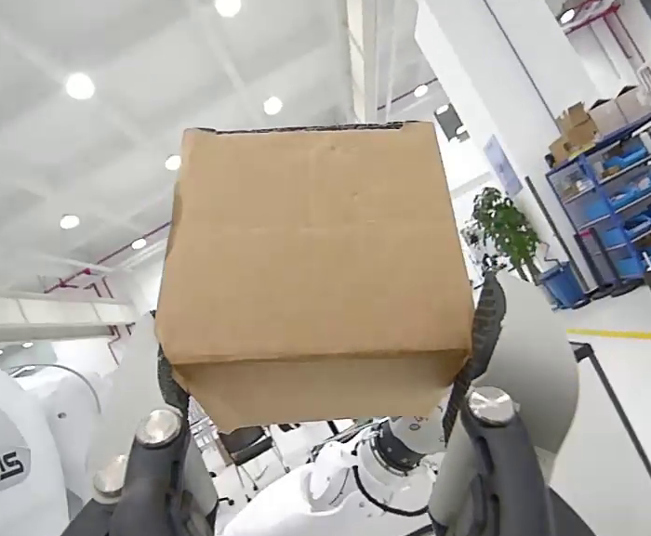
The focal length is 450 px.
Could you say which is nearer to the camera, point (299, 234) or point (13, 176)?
point (299, 234)

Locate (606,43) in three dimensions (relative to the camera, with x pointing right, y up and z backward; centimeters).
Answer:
(412.7, 333.6, -652.7)

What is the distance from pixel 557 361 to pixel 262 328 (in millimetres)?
68

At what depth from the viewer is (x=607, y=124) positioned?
485.3 centimetres

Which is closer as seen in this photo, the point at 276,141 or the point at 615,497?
the point at 276,141

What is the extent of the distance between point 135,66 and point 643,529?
5.05 m

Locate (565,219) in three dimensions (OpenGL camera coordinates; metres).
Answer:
(2.661, 0.532, -4.890)

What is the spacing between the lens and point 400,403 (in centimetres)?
12.7

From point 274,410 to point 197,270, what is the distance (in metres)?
0.05

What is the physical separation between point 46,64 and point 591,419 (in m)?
4.67

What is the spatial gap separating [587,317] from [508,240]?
1368mm

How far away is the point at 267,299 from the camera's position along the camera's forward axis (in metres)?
0.11

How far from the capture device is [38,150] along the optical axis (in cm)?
462.6

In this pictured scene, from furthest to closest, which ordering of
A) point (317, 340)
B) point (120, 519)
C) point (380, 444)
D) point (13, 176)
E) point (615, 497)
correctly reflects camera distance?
point (13, 176) > point (615, 497) > point (380, 444) > point (317, 340) > point (120, 519)

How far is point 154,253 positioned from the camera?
7.23m

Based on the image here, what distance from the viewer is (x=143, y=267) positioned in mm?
7307

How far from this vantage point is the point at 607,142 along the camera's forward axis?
4.78m

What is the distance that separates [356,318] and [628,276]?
5.50 meters

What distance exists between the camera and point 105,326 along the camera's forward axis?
6.73m

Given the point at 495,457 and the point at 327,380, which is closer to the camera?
the point at 495,457

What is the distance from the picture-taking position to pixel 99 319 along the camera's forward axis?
666.2 cm

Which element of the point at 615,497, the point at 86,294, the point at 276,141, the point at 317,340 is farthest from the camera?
the point at 86,294

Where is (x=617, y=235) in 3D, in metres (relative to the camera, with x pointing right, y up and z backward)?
(3.057, 0.343, -4.539)
